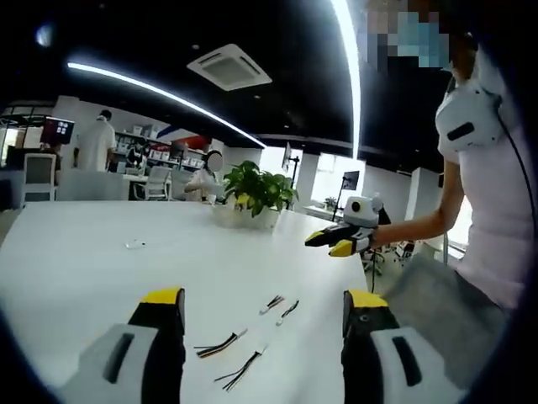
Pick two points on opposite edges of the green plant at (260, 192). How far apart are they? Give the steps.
Physical size ≈ 34.7 cm
Edge pixels: (224, 176), (286, 204)
Size in pixels = sqrt((286 - 224)^2 + (204 - 176)^2) = 68 px
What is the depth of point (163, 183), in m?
2.624
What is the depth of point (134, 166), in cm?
329.3
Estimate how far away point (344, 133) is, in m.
3.924
